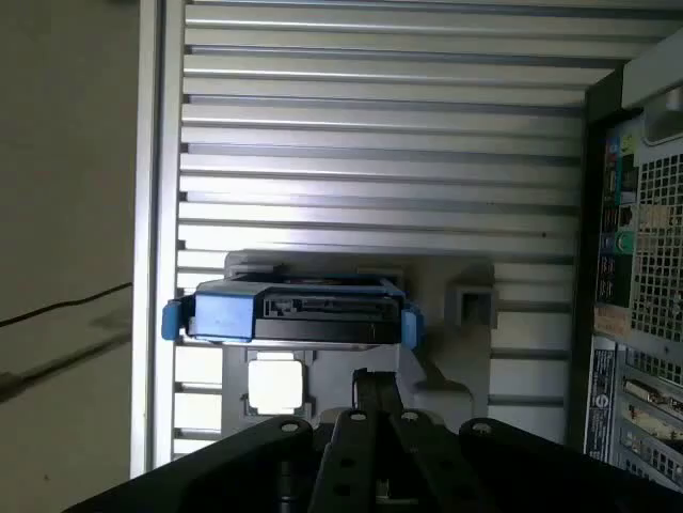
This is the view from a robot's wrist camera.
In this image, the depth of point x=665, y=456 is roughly 10.3 inches.
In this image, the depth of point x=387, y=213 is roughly 13.4 inches.
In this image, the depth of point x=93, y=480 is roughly 47.0 inches.
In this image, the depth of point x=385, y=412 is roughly 4.8 inches.
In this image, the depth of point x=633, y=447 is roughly 11.4 inches.
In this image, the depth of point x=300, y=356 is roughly 12.9 inches.
